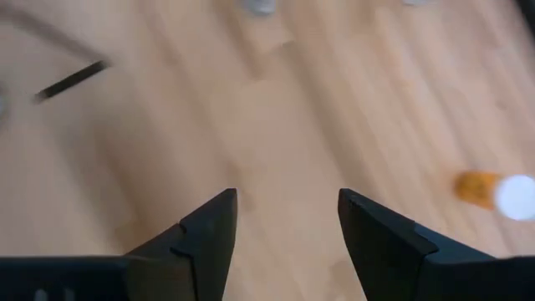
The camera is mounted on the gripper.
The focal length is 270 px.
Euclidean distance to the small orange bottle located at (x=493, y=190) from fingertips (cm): 27.5
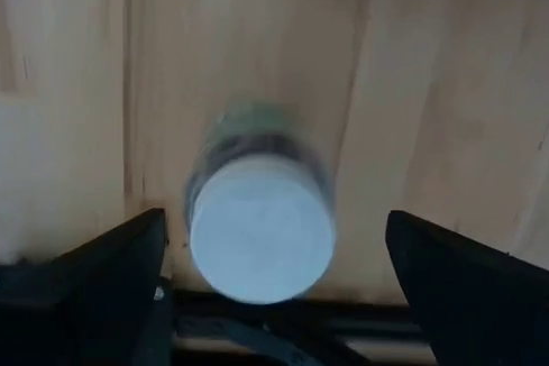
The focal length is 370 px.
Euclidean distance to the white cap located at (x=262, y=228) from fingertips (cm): 1.6
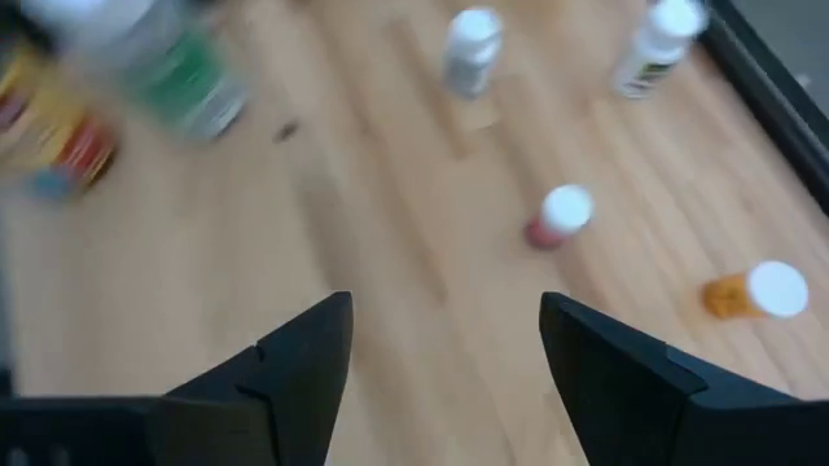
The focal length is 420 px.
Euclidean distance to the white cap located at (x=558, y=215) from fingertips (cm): 26.8
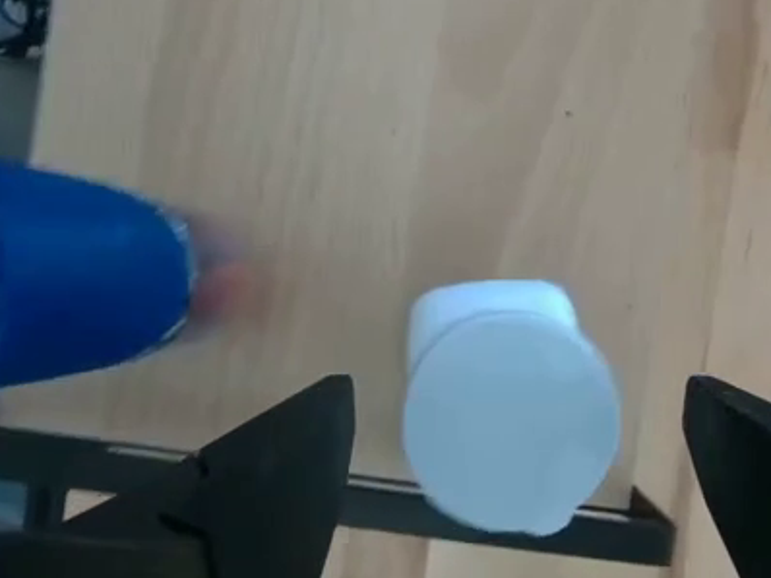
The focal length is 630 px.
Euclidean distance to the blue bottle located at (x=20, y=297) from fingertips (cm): 8.4
